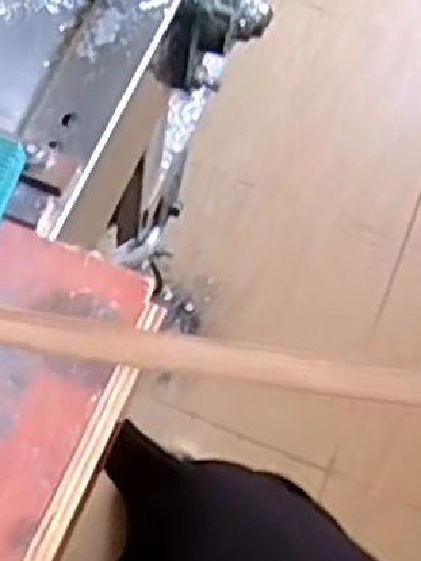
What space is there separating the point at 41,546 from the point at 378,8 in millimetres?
1160

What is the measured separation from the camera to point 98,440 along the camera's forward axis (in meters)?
0.365

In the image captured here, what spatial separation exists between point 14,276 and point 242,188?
2.571 ft

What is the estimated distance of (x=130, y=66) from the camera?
46.4cm

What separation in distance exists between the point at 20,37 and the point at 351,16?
942 millimetres

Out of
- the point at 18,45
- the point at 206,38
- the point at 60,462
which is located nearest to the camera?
the point at 60,462

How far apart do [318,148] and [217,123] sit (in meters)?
0.146

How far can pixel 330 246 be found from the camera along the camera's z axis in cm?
115.5

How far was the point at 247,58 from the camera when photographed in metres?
1.209

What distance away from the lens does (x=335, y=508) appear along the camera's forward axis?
3.347 ft

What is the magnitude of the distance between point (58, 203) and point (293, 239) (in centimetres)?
75.3

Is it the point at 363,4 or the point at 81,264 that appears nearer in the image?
the point at 81,264

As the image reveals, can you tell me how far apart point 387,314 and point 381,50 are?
16.42 inches

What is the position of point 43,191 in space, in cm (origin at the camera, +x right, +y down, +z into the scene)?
(-7.6, -4.1, 41.2)

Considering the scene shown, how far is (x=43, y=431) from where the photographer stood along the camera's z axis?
0.369 metres

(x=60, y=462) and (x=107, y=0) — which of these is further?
(x=107, y=0)

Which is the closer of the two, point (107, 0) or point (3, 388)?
point (3, 388)

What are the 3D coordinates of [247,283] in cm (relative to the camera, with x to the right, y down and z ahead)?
(4.4, 0.3, 112.6)

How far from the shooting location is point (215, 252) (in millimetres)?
1140

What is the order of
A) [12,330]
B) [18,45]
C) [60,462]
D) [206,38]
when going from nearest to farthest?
1. [12,330]
2. [60,462]
3. [18,45]
4. [206,38]

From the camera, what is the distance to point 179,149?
0.779m

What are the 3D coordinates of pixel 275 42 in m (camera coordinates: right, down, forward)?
(0.088, -0.326, 1.249)

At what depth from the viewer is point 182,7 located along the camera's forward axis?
49.2 cm
